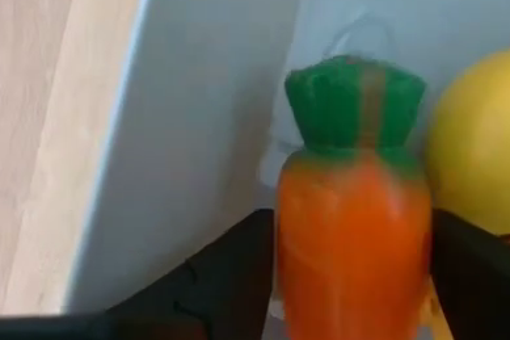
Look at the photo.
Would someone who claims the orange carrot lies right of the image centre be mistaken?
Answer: no
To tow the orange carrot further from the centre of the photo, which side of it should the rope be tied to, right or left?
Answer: right
